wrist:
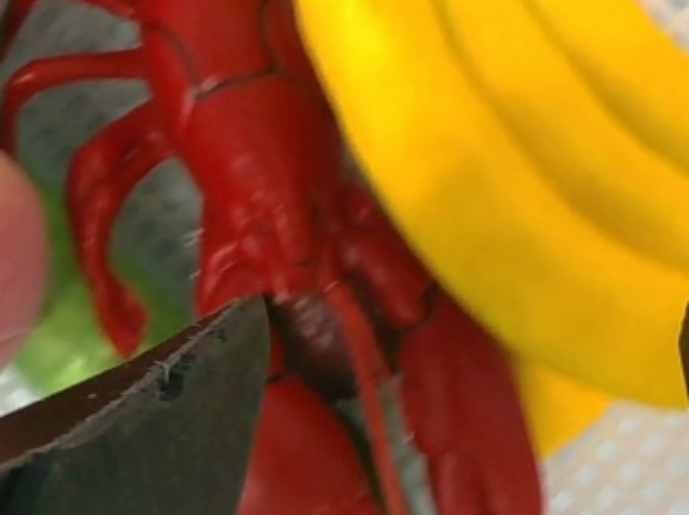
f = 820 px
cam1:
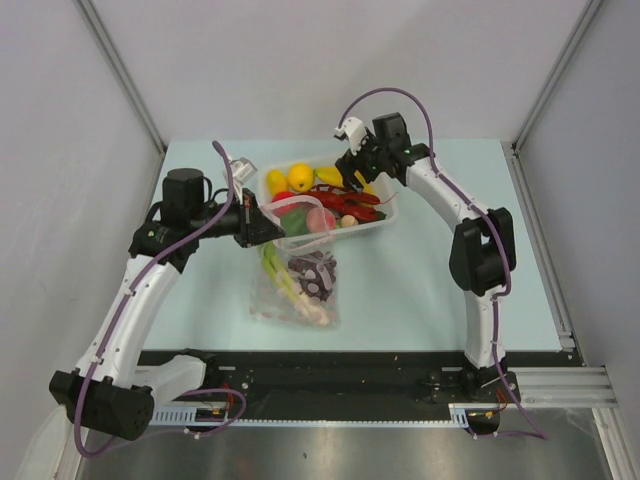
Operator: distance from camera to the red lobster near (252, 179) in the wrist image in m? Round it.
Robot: 0.22 m.
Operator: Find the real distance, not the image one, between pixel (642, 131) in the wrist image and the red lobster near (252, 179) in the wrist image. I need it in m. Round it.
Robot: 0.10 m.
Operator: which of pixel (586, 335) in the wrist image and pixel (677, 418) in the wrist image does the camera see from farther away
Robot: Pixel (677, 418) in the wrist image.
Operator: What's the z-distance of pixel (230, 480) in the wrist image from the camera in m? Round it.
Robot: 0.14 m.
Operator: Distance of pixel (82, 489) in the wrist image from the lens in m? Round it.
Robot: 0.09 m.
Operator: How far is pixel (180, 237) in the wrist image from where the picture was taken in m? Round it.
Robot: 0.26 m.
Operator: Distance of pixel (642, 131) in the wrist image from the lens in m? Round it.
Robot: 0.20 m.
